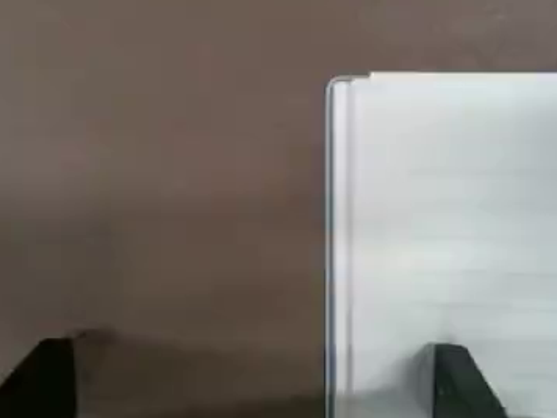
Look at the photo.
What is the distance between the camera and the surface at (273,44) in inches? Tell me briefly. Looks like 6 inches.
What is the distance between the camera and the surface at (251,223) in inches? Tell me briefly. Looks like 6 inches.
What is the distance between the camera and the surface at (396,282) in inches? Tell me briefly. Looks like 6 inches.
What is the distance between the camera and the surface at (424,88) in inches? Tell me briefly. Looks like 6 inches.
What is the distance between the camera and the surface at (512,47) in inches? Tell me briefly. Looks like 6 inches.
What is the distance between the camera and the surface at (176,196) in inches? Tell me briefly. Looks like 6 inches.
